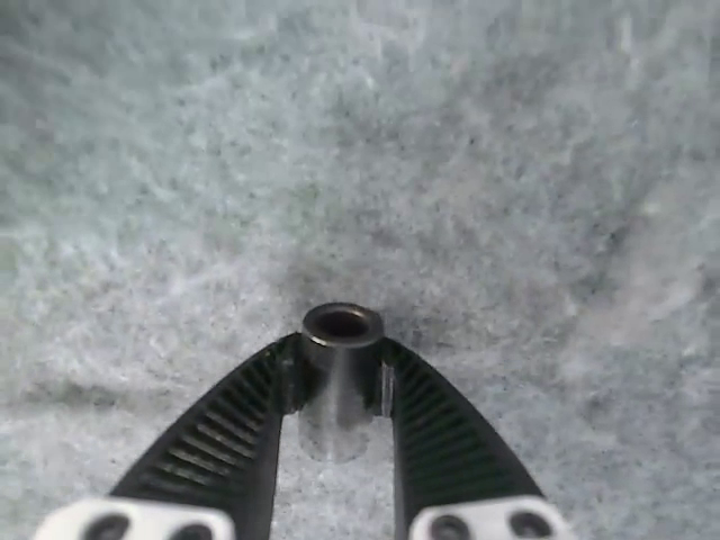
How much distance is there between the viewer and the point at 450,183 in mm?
108

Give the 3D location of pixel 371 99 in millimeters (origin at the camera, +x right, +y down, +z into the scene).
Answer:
(3, -33, 102)

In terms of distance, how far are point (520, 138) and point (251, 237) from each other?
61 millimetres

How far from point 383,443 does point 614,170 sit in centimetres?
8.7

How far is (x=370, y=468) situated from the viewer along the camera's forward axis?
13.9 cm

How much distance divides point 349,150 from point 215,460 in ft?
0.212

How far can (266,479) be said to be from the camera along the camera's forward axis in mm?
90

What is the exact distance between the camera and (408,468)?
0.289 ft

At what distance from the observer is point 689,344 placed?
0.393 feet

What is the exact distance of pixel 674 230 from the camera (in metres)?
0.110

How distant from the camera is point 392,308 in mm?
121

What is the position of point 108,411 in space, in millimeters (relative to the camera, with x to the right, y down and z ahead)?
(-65, 39, 136)

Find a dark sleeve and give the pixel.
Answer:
(338, 338)

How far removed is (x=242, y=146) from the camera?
0.352ft

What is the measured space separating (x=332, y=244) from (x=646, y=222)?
0.068 m
